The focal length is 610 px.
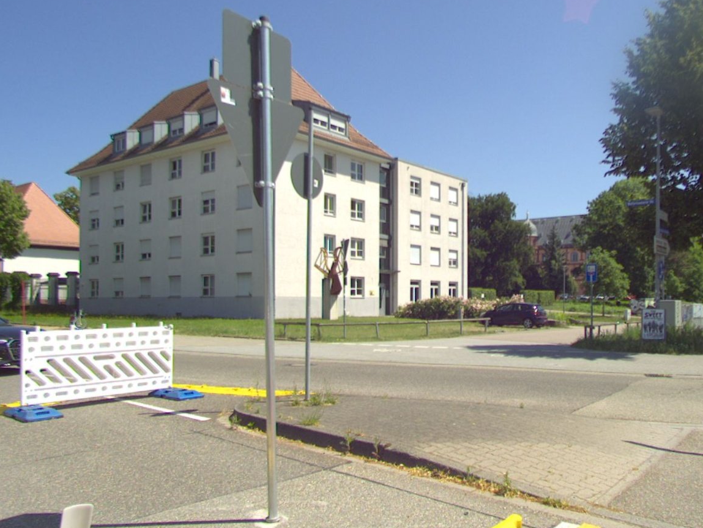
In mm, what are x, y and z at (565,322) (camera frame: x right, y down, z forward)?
(12465, 3302, 34483)

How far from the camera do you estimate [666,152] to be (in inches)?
671

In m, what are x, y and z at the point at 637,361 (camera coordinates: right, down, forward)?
(6.98, 2.29, 14.21)

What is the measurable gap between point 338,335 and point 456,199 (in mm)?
32674

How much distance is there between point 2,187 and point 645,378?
37.0 meters

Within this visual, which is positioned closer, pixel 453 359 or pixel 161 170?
pixel 453 359

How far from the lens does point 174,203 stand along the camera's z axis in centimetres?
4478

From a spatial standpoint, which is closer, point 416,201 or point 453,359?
point 453,359

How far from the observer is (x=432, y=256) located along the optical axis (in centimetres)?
5068

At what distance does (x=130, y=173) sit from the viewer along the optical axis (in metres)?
48.3

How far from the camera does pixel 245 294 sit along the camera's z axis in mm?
39072

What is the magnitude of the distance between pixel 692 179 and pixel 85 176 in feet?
155

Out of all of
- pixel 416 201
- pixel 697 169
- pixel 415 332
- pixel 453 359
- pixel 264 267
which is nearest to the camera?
pixel 453 359

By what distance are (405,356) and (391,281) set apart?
31.0 meters

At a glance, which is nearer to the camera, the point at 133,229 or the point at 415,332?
the point at 415,332

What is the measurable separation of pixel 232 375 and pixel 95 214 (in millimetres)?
43871

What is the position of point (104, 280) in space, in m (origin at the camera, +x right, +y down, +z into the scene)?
(-19.30, 1.31, 50.27)

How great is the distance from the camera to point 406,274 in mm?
47623

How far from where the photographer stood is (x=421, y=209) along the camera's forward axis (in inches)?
1949

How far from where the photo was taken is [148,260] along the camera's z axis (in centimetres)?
4645

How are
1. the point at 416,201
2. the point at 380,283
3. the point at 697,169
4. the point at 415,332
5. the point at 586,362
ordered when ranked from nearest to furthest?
1. the point at 586,362
2. the point at 697,169
3. the point at 415,332
4. the point at 380,283
5. the point at 416,201

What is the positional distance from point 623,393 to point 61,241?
6993 cm

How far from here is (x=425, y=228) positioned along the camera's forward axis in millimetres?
49864
